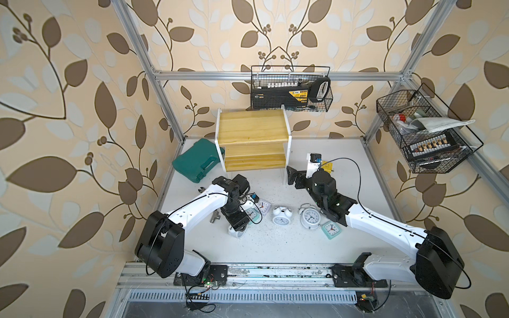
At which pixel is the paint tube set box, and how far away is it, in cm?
(439, 143), 66.8 cm
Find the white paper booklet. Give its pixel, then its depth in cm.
(431, 124), 64.7 cm
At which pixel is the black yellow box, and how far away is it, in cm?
(271, 97), 84.6 cm
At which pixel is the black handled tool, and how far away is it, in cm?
(316, 84), 84.1 cm
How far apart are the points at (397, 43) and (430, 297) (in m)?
1.02
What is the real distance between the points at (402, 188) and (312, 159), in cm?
61.4
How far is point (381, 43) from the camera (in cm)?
83.7
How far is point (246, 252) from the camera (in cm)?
82.8
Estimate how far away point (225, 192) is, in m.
0.58
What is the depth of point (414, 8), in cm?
74.5
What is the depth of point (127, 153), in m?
0.79
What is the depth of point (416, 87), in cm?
85.6
